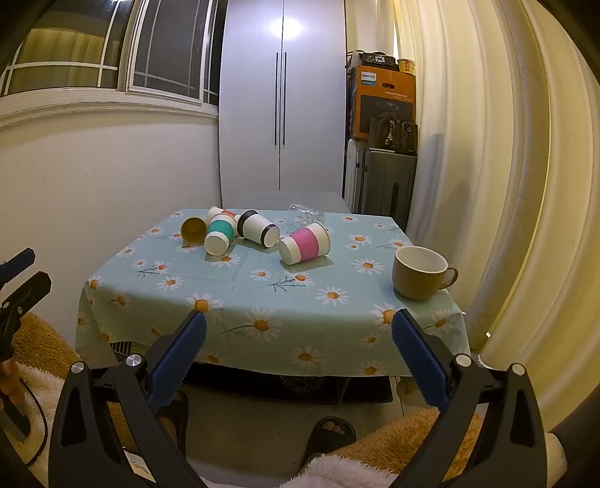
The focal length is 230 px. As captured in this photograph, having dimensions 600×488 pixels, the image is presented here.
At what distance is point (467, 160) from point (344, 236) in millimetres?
793

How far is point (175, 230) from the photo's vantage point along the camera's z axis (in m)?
0.63

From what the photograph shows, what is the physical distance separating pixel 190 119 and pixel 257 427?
1.67 meters

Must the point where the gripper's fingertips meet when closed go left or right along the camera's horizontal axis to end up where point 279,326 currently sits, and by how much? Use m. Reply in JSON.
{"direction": "left", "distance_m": 0.029}

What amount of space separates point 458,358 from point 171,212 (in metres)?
1.44

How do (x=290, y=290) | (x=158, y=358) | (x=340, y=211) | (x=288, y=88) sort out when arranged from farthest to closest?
(x=288, y=88)
(x=340, y=211)
(x=290, y=290)
(x=158, y=358)

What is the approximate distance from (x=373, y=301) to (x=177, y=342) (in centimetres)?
33.9

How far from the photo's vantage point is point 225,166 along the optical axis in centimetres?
176.3

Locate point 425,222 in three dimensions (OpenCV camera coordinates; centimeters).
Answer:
(70.2, -14.6, 112.0)

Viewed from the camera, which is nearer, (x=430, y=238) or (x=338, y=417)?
(x=338, y=417)

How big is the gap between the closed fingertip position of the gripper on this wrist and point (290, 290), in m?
0.27

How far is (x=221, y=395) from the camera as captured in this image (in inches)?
22.55

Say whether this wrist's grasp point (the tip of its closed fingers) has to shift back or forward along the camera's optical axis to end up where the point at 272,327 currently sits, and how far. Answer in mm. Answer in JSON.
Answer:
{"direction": "forward", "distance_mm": 216}

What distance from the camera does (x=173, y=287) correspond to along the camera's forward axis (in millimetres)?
387

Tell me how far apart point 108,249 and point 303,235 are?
843 mm

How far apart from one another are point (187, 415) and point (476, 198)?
1.33 m

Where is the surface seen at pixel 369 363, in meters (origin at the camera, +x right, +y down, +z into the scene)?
(0.131, 0.206, 0.363)

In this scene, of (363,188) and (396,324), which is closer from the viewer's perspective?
(396,324)

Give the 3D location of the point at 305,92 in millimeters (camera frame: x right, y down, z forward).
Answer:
(64, -1196, 1459)

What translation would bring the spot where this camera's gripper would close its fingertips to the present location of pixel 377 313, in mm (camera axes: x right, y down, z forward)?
(126, 64, 211)

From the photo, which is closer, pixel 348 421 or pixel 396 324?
pixel 396 324

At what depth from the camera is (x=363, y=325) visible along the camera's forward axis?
33.4 cm

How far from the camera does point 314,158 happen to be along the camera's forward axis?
1.69m

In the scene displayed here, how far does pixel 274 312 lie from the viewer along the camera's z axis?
0.35m

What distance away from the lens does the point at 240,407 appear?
1.792 feet

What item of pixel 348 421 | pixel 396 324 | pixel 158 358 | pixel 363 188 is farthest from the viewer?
pixel 363 188

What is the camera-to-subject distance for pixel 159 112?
2.998ft
